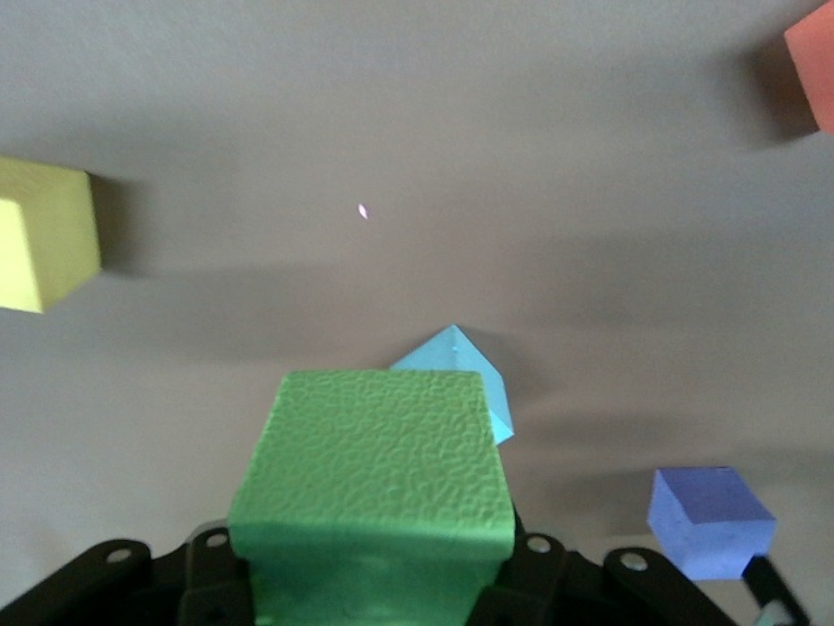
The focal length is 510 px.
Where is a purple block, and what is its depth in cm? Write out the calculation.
Pixel: (710, 522)
Opposite edges: (649, 524), (776, 524)
Apparent size = 776 - 649 = 127 px
Physical size: about 9.4 cm
Distance from the camera = focal length * physical size / apparent size = 510 * 9.4 / 127 = 37.7 cm
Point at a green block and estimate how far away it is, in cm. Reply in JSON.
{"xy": [373, 480], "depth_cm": 11.4}
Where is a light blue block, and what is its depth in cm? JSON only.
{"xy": [454, 352], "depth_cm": 32.0}
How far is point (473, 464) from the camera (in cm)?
11.9
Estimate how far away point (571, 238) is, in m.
0.31
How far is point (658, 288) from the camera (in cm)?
33.0
